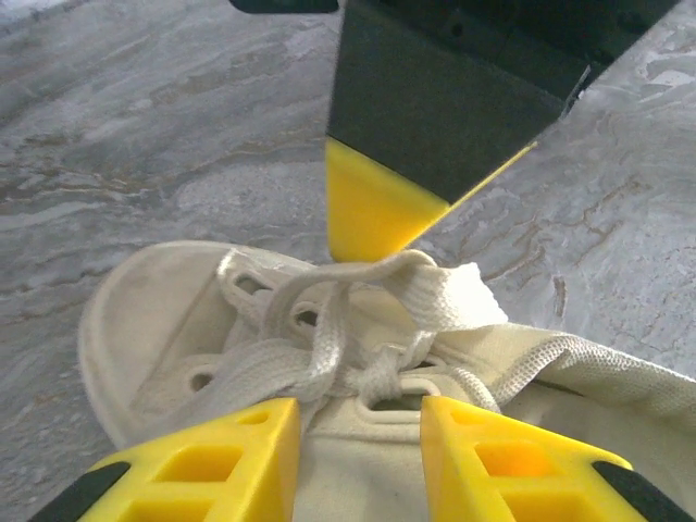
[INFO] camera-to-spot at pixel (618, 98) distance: 31.0 cm
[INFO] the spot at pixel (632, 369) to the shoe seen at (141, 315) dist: 15.7 cm
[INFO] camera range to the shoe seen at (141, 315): 15.3 cm
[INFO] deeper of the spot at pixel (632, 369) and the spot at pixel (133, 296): the spot at pixel (133, 296)
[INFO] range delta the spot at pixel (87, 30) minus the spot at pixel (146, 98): 6.5 cm
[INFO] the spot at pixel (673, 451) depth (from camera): 11.8 cm
